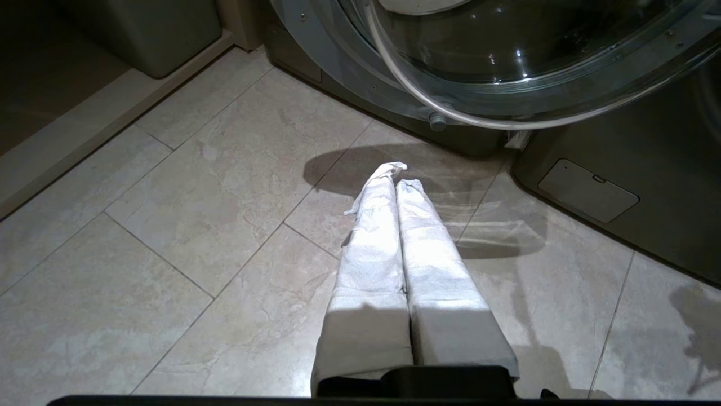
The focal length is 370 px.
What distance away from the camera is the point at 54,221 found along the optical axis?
78.2 cm

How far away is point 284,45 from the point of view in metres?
0.957

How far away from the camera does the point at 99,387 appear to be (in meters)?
0.641

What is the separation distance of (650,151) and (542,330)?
0.374 metres

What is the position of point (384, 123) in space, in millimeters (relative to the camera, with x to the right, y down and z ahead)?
(57, -222, 961)

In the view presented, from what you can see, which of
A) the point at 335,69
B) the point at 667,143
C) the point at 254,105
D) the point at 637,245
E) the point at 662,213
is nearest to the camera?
the point at 335,69

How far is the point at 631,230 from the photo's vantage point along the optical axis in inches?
30.42

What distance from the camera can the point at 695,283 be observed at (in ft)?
2.554

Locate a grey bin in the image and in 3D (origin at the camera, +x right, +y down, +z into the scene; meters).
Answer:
(151, 34), at (-0.493, -0.407, 0.858)

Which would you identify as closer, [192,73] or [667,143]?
[667,143]

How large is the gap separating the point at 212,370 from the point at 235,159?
469 mm

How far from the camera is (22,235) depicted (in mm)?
765

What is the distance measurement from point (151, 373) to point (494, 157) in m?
0.864

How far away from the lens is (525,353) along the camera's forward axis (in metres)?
0.697

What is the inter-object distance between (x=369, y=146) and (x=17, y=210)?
79.0 centimetres

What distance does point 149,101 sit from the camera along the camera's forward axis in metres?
0.933

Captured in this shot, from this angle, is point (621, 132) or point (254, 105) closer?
point (621, 132)

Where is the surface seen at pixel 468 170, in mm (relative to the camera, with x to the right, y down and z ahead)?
(258, -92, 898)
